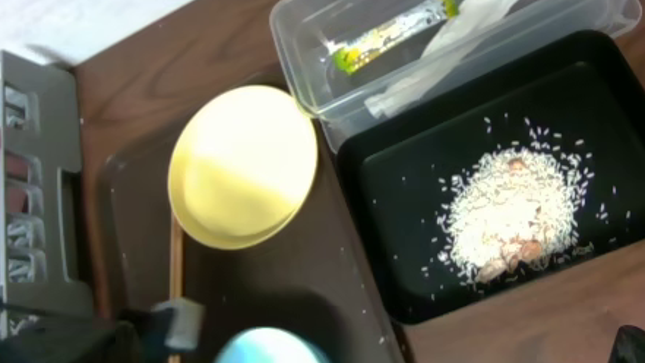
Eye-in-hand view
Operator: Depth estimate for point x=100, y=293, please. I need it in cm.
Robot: The depth is 58.1 cm.
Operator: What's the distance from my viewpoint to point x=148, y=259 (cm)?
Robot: Its depth is about 56.7 cm.
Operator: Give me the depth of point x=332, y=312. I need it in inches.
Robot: That's 18.1 in.
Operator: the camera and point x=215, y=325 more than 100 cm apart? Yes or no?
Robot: no
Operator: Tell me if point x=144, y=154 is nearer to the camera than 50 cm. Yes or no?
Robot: no
